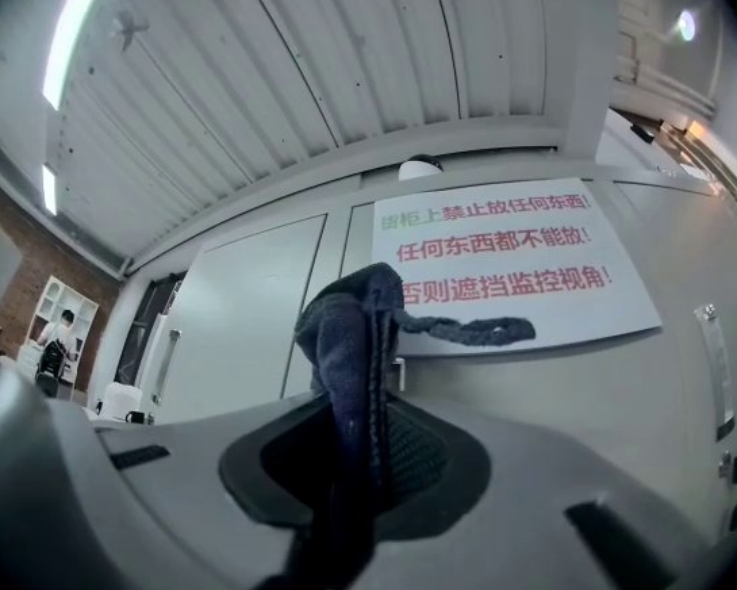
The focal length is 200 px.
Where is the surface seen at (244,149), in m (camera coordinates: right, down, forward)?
(-0.833, -0.980, 1.060)

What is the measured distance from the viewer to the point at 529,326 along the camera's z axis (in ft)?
0.35

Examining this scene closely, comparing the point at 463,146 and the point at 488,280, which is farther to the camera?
the point at 463,146

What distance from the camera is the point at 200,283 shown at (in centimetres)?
25.4

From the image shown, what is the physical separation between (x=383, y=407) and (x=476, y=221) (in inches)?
5.99

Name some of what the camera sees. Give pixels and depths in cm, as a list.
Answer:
- cloth (354,345): 8.9 cm

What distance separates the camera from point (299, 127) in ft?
3.18

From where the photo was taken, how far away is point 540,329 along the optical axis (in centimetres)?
10.3

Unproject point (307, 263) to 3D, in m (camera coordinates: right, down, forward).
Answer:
(-0.059, -0.031, 0.192)

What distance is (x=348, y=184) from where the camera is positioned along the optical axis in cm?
105.3

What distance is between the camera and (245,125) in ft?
2.95

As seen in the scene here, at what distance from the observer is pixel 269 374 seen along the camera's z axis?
0.490ft

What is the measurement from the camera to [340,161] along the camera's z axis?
3.240 feet

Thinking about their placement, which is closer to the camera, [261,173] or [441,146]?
[441,146]

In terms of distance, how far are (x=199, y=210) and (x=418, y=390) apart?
231.7cm

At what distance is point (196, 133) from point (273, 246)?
1.58m

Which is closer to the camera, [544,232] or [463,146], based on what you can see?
[544,232]

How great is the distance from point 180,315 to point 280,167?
1360 mm
